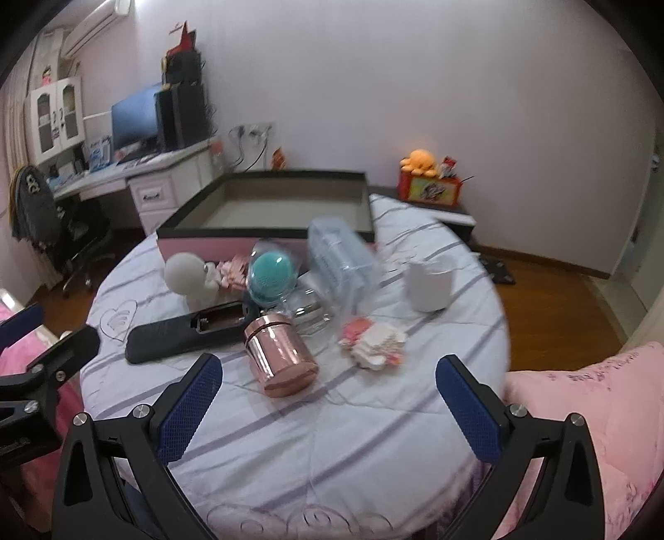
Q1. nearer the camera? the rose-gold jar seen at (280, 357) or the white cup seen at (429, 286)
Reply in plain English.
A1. Pretty sure it's the rose-gold jar.

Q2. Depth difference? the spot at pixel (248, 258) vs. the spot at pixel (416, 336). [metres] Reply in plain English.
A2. My estimate is 0.055 m.

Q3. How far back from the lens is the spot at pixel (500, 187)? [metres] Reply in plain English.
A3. 1.324 m.

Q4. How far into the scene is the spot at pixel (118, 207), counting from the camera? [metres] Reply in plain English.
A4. It's roughly 1.664 m from the lens.

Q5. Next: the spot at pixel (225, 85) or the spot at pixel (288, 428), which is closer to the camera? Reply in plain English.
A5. Looks like the spot at pixel (288, 428).

